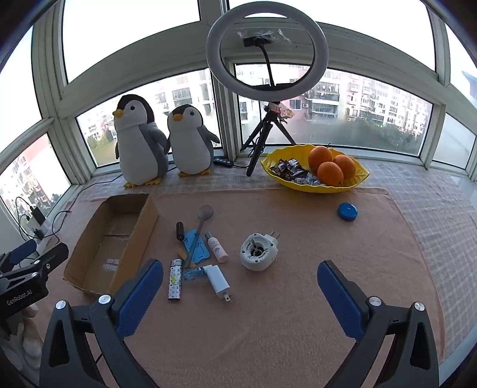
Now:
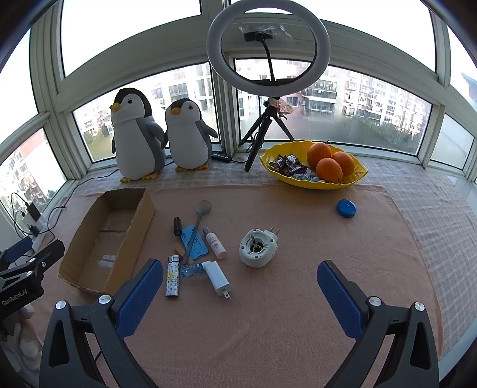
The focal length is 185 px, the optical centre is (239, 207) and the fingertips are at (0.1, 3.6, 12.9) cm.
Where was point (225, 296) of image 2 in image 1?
[225, 300]
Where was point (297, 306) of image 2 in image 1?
[298, 309]
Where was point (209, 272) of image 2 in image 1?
[210, 276]
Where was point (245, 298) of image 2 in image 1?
[246, 302]
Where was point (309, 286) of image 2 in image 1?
[309, 289]
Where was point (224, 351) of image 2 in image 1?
[224, 353]
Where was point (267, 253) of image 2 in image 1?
[267, 257]
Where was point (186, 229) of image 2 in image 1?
[188, 233]
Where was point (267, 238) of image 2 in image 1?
[267, 242]
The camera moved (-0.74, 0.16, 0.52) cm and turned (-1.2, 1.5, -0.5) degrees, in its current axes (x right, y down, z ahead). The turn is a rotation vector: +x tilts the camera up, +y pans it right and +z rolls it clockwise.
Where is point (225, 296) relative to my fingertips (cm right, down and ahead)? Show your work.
In image 1: (225, 300)
Lens distortion: small
Without the rotation = (225, 300) rotated by (1.2, -1.5, 0.5) degrees = (219, 295)
Disparity in x = 219 - 225 = -6 px, too small to triangulate
Depth ~ 25.3 cm
Right of the camera ~ -2.1 cm
Down from the camera ~ 13.3 cm
Offset = (right, down, depth) - fingertips = (-2.1, 13.3, 25.3) - (0.1, 3.6, 12.9) = (-2.2, 9.7, 12.4) cm
Between the fingers? no
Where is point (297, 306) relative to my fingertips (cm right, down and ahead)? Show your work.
In image 1: (298, 309)
Lens distortion: too large to triangulate
Depth ~ 25.3 cm
Right of the camera ~ 9.3 cm
Down from the camera ~ 15.6 cm
Offset = (right, down, depth) - fingertips = (9.3, 15.6, 25.3) - (0.1, 3.6, 12.9) = (9.2, 12.0, 12.4) cm
Between the fingers? no
